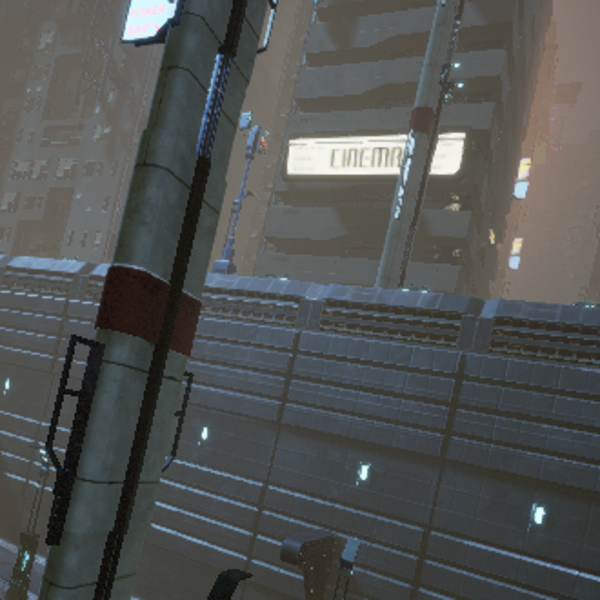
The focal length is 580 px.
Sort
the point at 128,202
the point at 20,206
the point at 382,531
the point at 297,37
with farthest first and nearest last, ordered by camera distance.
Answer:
the point at 297,37 > the point at 20,206 > the point at 382,531 > the point at 128,202

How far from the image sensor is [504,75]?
3652 cm

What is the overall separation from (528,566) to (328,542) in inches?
239

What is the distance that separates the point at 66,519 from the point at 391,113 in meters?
32.8

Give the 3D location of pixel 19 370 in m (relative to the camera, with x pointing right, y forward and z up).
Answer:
(-14.01, 27.28, -3.50)

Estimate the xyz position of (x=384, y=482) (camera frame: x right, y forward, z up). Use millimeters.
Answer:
(2868, 19838, -6407)

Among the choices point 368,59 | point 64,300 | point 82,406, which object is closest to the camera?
point 82,406

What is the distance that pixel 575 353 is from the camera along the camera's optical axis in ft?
64.1

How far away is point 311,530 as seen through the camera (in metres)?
19.9

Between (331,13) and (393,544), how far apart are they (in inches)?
1356

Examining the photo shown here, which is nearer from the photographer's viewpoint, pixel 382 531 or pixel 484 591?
pixel 484 591

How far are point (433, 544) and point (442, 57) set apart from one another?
19510 millimetres

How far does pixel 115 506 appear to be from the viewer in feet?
31.1

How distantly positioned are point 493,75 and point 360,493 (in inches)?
1000

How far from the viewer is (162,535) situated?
21.9 m

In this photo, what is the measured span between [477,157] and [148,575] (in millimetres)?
27232

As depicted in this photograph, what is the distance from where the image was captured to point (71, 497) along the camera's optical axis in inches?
349

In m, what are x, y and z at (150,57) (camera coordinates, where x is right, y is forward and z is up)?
(-12.48, 49.94, 19.09)

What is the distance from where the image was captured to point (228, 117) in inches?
470

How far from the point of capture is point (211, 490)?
21.7m

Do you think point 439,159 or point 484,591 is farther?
point 439,159

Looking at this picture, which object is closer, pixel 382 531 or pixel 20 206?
pixel 382 531

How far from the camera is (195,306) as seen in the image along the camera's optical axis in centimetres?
1126
